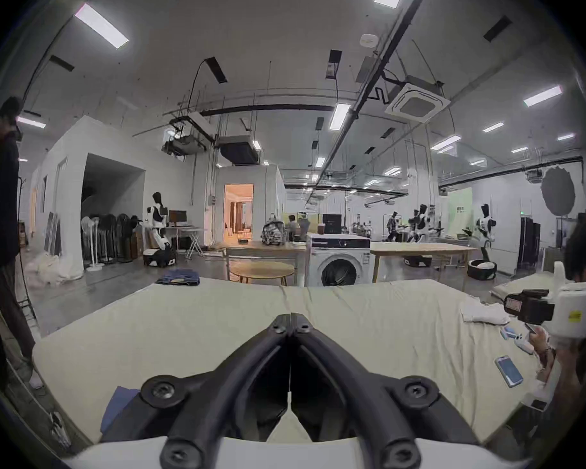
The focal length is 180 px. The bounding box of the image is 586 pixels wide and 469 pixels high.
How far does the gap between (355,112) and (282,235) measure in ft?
12.305

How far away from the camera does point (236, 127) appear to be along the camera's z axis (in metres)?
7.039

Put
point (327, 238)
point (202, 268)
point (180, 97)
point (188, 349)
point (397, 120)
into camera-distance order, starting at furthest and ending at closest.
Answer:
1. point (397, 120)
2. point (180, 97)
3. point (202, 268)
4. point (327, 238)
5. point (188, 349)

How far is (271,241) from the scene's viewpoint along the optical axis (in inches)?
74.31

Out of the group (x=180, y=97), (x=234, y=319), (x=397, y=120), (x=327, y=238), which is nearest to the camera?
(x=234, y=319)

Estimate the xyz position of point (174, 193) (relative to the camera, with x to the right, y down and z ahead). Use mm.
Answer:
(-3872, -1356, 5101)

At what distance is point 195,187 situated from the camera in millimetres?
5756

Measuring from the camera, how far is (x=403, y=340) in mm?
522

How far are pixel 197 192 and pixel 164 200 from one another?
1.348m

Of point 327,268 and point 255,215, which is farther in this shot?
point 255,215

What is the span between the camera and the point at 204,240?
585.6cm

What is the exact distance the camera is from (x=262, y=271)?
1.957 meters

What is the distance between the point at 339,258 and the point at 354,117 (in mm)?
3906

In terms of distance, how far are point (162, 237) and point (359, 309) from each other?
153.74 inches

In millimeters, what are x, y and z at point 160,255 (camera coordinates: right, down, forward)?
(-2631, 423, 3001)

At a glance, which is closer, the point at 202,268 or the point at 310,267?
the point at 310,267

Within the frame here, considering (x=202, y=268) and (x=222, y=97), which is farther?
(x=222, y=97)

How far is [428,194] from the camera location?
5673mm

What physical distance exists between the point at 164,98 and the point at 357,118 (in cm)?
637.4

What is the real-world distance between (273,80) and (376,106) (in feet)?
12.072

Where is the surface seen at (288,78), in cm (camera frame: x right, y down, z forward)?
(-9.9, -459.6, 411.2)

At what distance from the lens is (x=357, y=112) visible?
357.1 centimetres

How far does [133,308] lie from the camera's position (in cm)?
56.7
